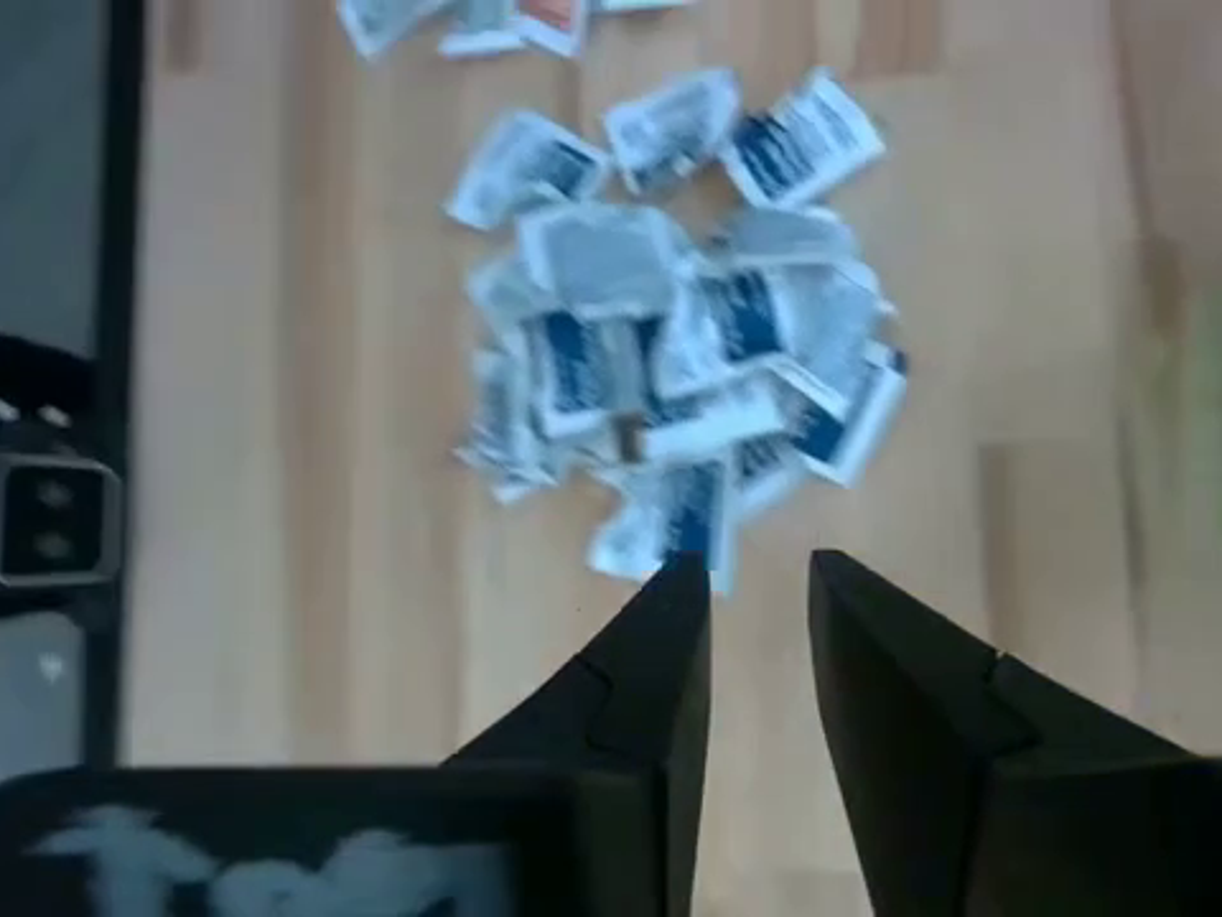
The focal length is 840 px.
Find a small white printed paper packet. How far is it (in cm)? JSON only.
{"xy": [800, 143], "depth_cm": 28.0}
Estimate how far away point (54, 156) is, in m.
0.340
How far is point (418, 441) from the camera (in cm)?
30.3
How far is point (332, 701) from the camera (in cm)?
30.1
